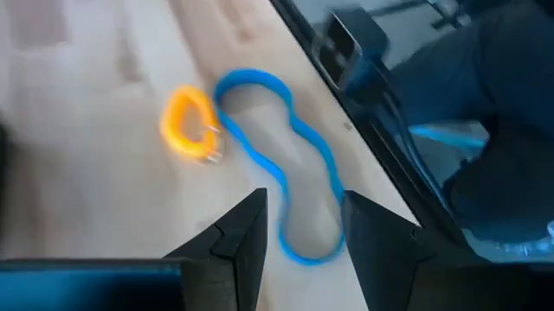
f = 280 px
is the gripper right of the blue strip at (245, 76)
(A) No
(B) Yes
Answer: B
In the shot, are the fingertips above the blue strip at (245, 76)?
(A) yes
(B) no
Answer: B
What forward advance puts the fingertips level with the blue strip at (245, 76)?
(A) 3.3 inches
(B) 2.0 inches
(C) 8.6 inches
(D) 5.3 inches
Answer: D
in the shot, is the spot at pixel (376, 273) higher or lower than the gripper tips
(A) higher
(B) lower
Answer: B
